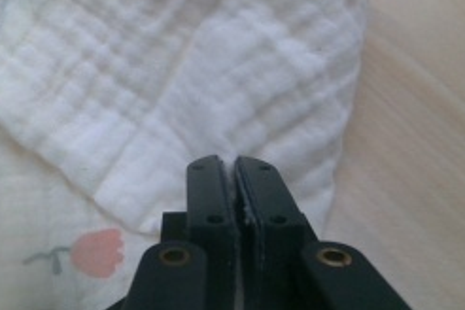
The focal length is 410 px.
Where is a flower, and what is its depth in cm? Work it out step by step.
Pixel: (97, 252)
Edges: (70, 253), (121, 253)
Span in the image = 121 − 70 = 51 px
True span ≈ 1.2 cm
Distance = focal length × true span ÷ span in the image = 410 × 1.2 ÷ 51 = 9.6 cm
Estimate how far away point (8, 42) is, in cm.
12.0
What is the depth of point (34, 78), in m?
0.115
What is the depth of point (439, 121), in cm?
12.5
